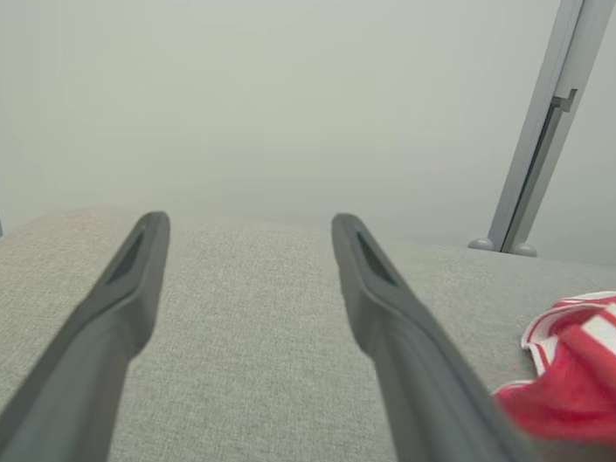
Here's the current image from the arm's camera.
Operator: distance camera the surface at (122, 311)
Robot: 7.3 centimeters
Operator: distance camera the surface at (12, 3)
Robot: 62.2 centimeters
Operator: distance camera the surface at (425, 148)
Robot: 69.6 centimeters
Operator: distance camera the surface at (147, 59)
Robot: 65.7 centimeters
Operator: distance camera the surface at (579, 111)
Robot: 65.5 centimeters
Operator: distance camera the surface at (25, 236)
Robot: 40.9 centimeters
